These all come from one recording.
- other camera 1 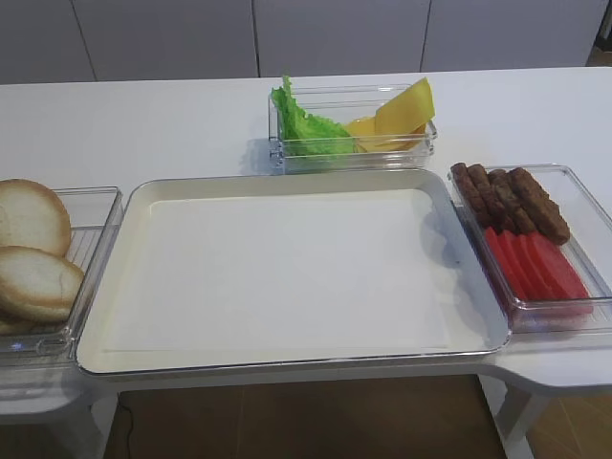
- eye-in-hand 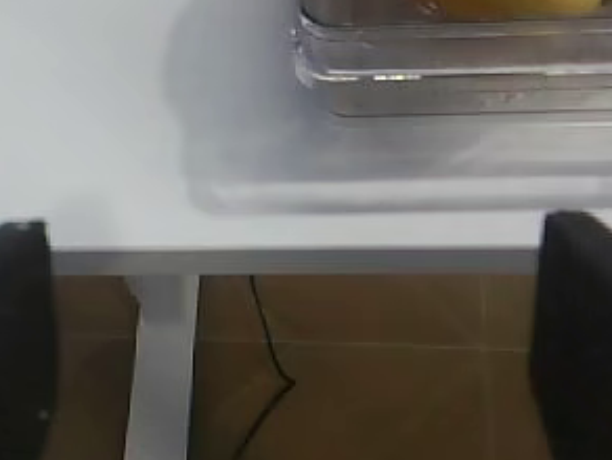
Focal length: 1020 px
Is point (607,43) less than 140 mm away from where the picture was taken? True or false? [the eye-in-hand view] false
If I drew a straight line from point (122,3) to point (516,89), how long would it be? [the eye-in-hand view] around 136 mm
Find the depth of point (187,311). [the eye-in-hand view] around 1077 mm
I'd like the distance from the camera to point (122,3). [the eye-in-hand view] around 328 mm
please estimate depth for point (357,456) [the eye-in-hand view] around 1022 mm
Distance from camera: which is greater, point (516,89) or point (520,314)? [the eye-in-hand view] point (520,314)
